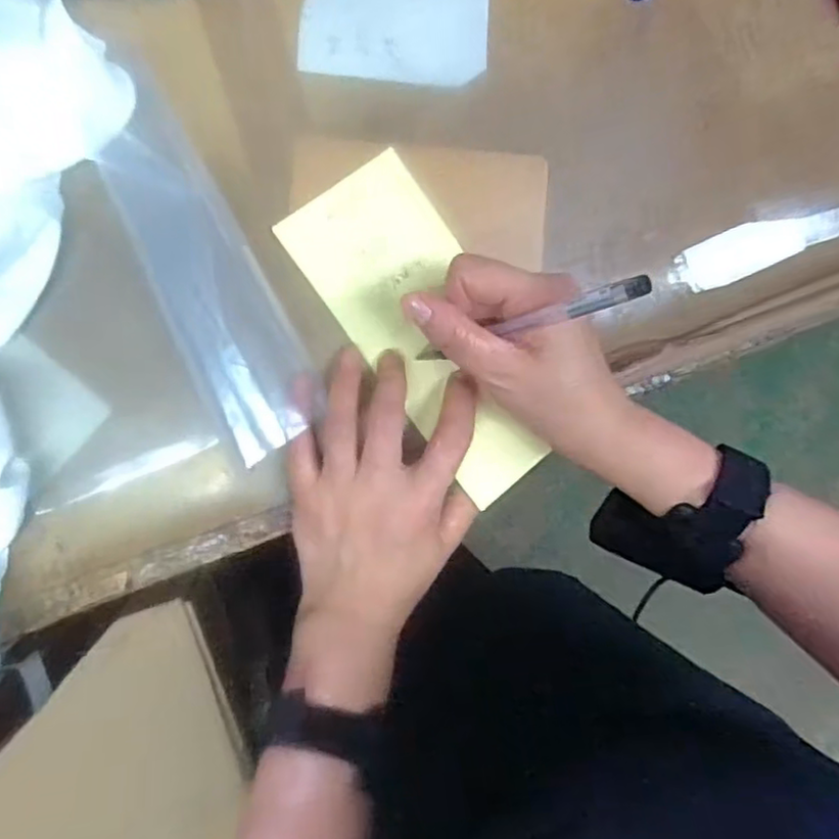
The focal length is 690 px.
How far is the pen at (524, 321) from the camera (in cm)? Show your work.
Edge pixels: (420, 359), (651, 283)
Physical span parallel to the image plane ~ 11.5 cm
Apparent span = sqrt((651 - 420)**2 + (359 - 283)**2) = 243 px
Distance from the camera = focal length * physical span / apparent span = 690 * 11.5 / 243 = 32.7 cm
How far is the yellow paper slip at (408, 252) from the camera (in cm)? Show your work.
Edge pixels: (332, 185), (532, 469)
Physical span parallel to the image plane ~ 19.2 cm
Apparent span = sqrt((532 - 332)**2 + (469 - 185)**2) = 347 px
Distance from the camera = focal length * physical span / apparent span = 690 * 19.2 / 347 = 38.2 cm
